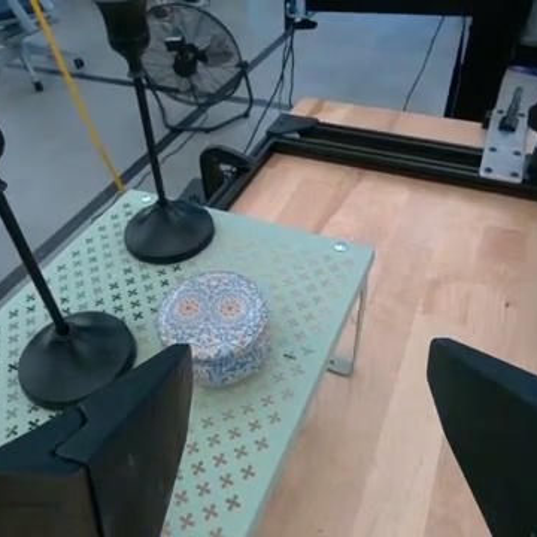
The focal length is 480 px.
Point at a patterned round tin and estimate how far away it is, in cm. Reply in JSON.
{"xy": [214, 312], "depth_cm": 26.6}
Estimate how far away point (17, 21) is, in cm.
278.3
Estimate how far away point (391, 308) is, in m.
0.484
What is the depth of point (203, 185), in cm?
67.8
